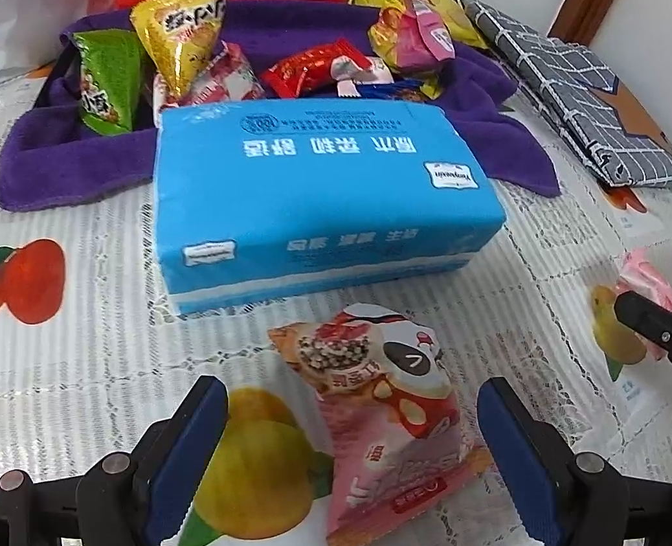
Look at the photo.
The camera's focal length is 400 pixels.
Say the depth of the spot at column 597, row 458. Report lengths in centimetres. 6.8 cm
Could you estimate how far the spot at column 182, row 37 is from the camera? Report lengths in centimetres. 19.5 cm
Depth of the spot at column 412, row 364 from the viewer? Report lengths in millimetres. 121 mm
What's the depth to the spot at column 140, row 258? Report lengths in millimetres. 186 mm
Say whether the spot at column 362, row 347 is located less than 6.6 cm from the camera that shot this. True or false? false
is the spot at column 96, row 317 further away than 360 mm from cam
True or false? false
